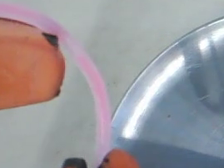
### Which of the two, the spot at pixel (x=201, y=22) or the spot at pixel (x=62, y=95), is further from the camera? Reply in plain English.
The spot at pixel (x=62, y=95), it's more distant.

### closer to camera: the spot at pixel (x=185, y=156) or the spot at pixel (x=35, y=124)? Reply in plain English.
The closer one is the spot at pixel (x=185, y=156).

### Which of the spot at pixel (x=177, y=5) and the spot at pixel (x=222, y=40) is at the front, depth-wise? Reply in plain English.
Looks like the spot at pixel (x=222, y=40).

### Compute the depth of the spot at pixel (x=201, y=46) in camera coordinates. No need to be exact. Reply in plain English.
The camera is 383 mm from the spot at pixel (x=201, y=46).

